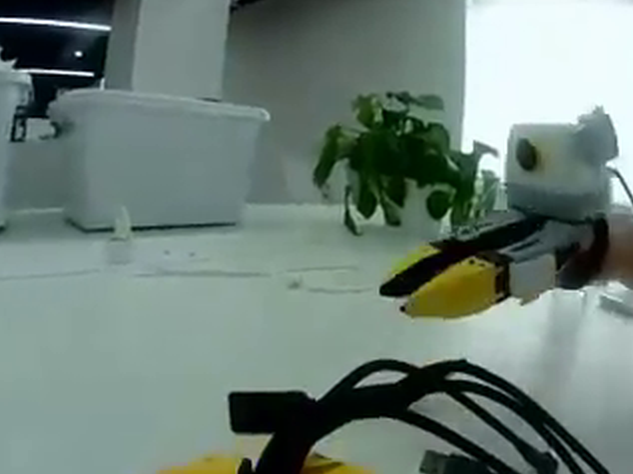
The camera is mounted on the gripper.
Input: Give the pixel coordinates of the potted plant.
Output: x=402, y=163
